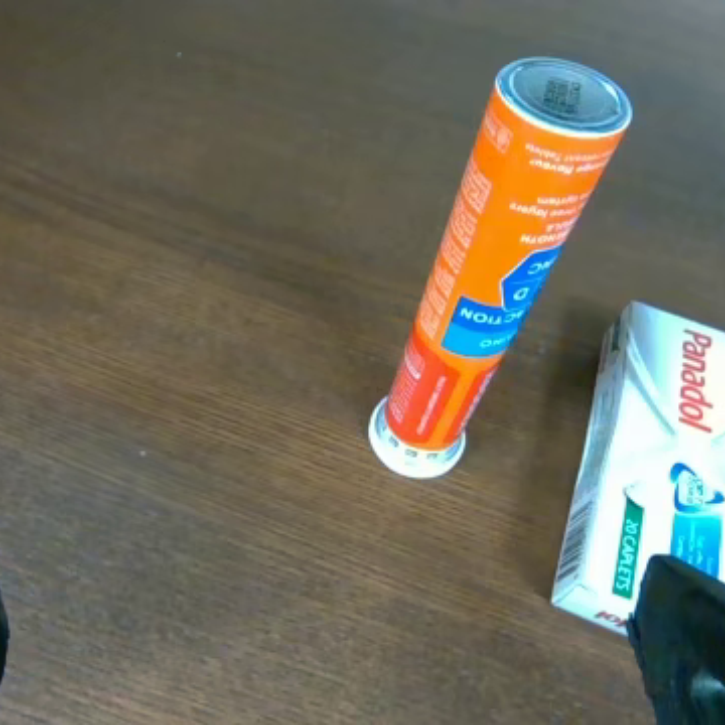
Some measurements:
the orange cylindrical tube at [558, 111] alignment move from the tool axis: right: 1.9 inches, up: 2.4 inches
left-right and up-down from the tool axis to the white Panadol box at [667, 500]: right: 4.2 inches, down: 2.2 inches
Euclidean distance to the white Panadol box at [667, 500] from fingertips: 6.0 inches
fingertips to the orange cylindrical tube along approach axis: 2.7 inches
